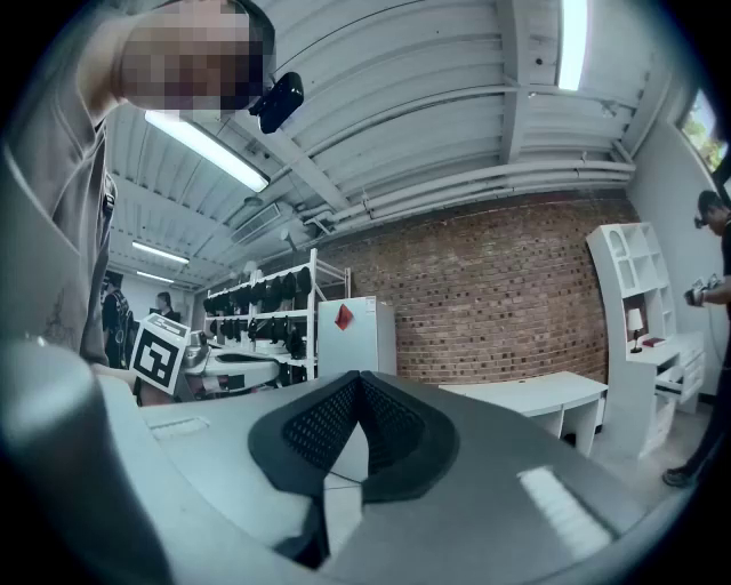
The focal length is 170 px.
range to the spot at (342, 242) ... 2.24 m
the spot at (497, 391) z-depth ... 0.99 m
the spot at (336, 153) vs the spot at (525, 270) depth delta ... 0.19 m
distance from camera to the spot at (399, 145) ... 1.32 m
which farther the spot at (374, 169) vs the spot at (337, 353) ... the spot at (374, 169)
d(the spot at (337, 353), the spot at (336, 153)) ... 1.81 m
